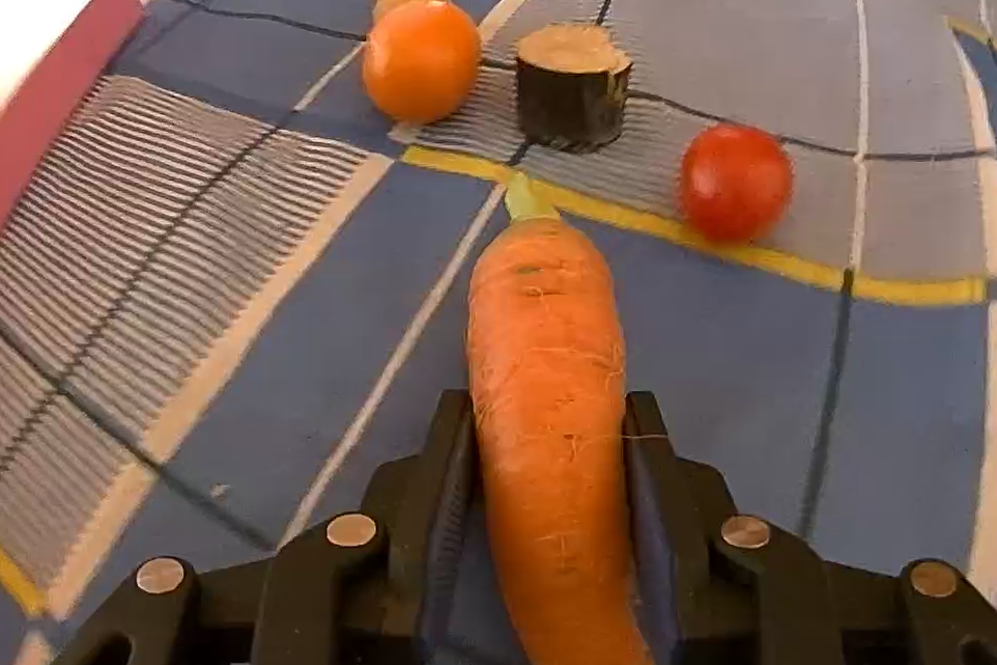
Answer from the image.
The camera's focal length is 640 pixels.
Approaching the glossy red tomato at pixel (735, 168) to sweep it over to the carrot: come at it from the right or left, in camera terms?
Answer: right
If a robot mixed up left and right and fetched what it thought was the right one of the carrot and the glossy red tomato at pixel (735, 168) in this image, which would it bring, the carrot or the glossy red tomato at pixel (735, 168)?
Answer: the carrot
